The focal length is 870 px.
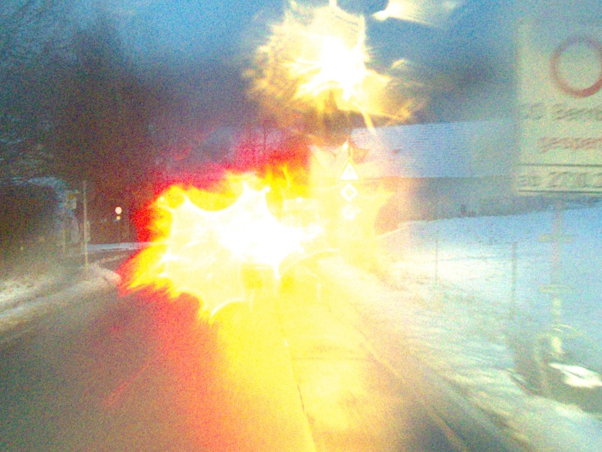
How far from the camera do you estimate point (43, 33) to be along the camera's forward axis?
28.9 metres

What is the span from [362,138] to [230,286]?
25.0 ft

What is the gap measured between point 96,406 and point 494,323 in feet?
26.3

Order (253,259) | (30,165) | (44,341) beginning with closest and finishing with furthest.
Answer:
(44,341) → (253,259) → (30,165)

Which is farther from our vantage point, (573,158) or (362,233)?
(362,233)

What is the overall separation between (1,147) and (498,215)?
78.5 ft

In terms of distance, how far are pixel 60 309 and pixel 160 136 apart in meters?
45.6

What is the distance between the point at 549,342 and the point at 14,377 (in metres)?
6.81

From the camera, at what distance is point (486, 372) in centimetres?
901

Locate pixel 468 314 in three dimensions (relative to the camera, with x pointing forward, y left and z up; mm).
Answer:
(14934, -2841, -1426)

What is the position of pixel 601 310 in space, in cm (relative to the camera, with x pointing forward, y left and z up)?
(1541, -523, -140)

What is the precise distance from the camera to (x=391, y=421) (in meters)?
6.96

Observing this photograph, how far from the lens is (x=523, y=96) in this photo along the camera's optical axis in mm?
8307

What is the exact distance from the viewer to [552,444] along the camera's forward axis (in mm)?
6205

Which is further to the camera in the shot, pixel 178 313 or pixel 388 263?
pixel 388 263

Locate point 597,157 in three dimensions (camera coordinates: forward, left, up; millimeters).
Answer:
(8352, -2807, 613)

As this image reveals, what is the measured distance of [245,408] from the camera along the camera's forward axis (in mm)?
7321

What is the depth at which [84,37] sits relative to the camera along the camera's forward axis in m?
29.0

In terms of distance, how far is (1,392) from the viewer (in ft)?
27.3

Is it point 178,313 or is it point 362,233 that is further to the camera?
point 362,233

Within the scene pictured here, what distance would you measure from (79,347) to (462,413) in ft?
18.4

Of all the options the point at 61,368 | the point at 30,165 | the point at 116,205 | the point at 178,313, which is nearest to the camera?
the point at 61,368

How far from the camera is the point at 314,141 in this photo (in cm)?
2685
